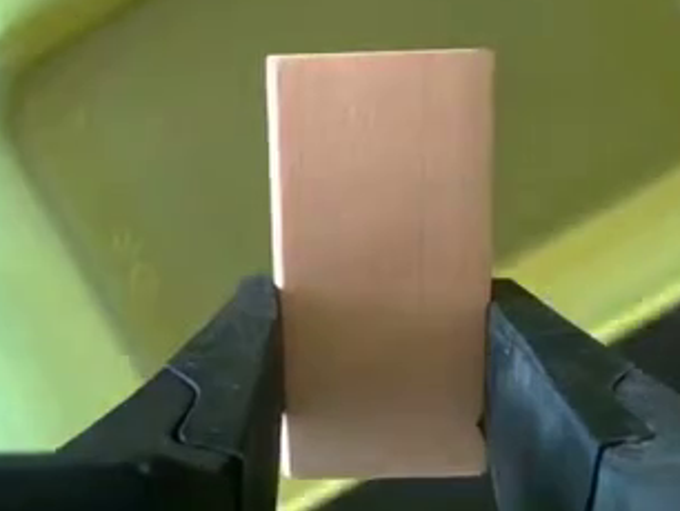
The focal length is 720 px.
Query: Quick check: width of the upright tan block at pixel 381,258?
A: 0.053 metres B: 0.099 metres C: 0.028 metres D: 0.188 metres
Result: C
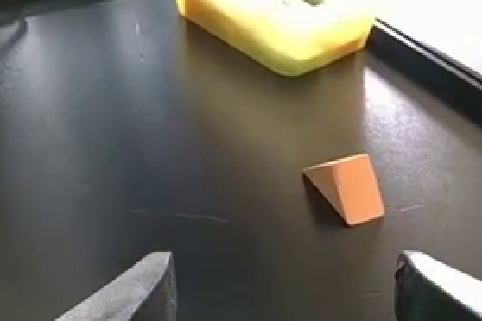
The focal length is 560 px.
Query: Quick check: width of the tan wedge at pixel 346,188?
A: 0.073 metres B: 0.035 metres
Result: B
